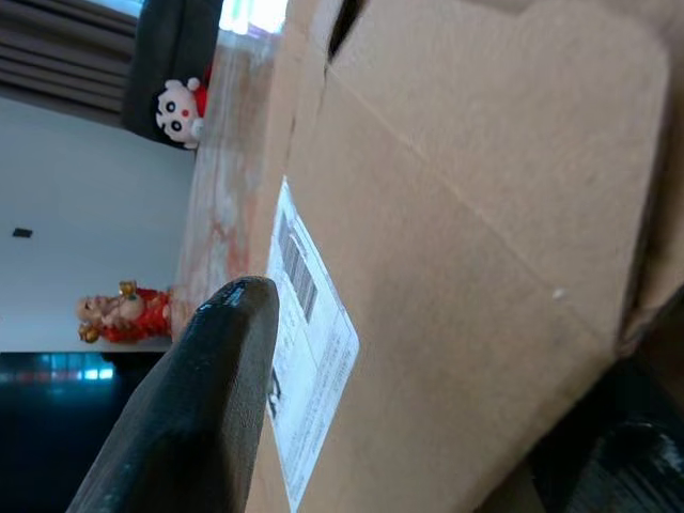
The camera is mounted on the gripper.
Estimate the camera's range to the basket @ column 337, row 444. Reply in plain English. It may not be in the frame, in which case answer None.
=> None
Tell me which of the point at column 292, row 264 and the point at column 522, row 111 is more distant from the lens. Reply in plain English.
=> the point at column 292, row 264
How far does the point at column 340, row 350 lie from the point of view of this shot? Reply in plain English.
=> The camera is 120 mm from the point at column 340, row 350.
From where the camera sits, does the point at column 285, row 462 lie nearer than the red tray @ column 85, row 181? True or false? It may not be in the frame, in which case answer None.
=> None
